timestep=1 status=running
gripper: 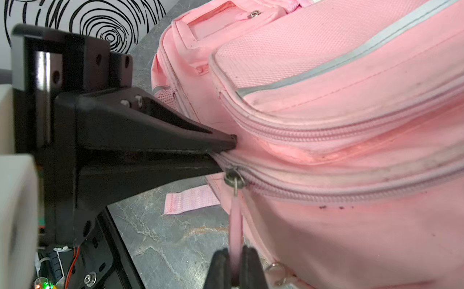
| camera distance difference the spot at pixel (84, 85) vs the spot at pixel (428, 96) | 21 mm. |
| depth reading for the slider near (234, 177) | 139 mm. |
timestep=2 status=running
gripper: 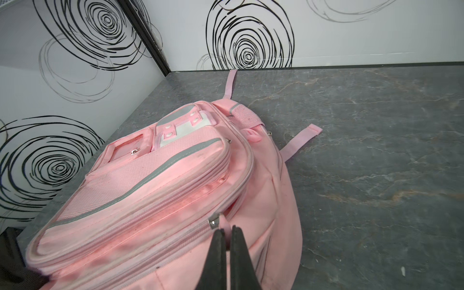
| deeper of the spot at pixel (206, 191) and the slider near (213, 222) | The spot at pixel (206, 191). |
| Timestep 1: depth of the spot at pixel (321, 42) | 176 mm. |
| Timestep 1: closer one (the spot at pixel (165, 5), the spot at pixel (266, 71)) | The spot at pixel (266, 71). |
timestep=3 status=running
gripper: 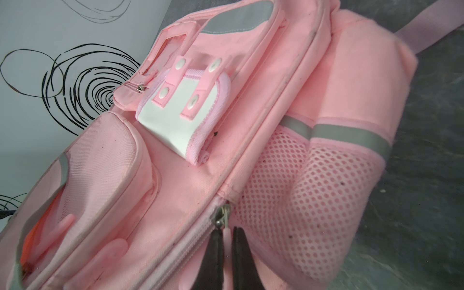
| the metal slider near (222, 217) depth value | 88 mm. |
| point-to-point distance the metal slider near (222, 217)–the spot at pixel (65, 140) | 720 mm. |
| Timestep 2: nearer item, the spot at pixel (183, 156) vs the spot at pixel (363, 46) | The spot at pixel (183, 156). |
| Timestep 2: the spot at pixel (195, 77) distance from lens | 640 mm. |
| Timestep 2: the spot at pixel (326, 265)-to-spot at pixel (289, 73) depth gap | 249 mm. |
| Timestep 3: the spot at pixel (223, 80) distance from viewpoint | 112 mm. |
